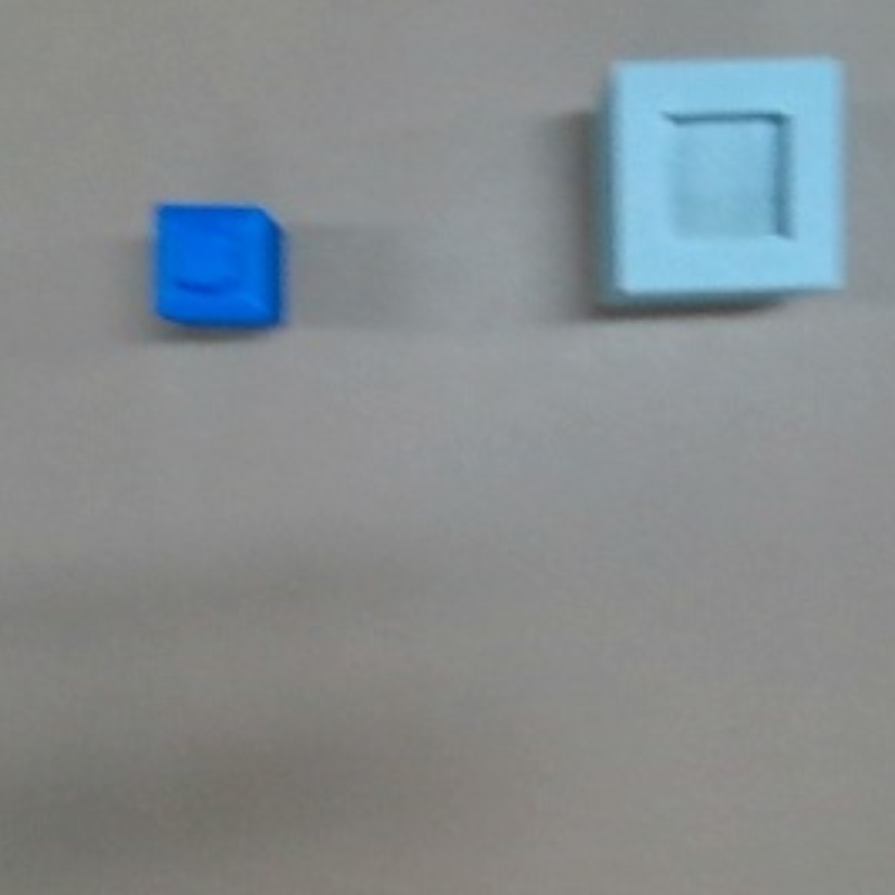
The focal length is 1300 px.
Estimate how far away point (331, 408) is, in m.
0.603
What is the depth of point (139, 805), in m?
0.624
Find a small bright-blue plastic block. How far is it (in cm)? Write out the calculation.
Pixel: (217, 254)
Edges: (156, 267), (280, 267)
Size in pixels = 280 - 156 = 124 px
Physical size ~ 4.9 cm
Depth = focal length * physical size / size in pixels = 1300 * 4.9 / 124 = 51.4 cm
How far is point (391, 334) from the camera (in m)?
0.600
